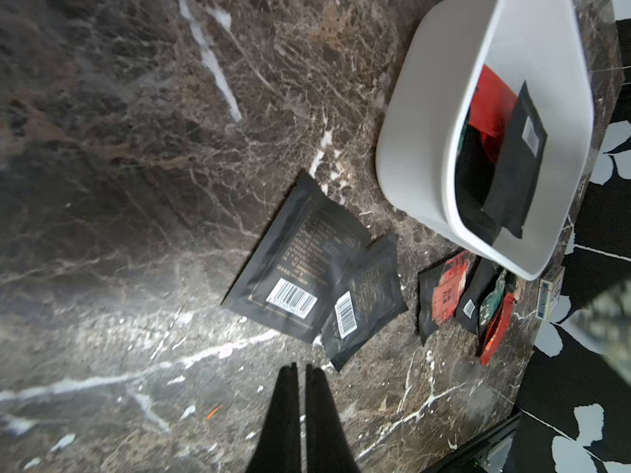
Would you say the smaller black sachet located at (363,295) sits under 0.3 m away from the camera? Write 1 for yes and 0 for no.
1

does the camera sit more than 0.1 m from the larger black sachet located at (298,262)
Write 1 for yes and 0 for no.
1

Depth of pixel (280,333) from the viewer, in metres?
About 0.180 m

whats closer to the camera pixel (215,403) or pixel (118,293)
Pixel (118,293)

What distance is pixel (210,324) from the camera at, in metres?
About 0.149 m

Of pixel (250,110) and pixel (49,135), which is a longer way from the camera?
Pixel (250,110)

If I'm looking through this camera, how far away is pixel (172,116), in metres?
About 0.116 m

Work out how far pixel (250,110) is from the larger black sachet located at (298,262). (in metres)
About 0.089 m

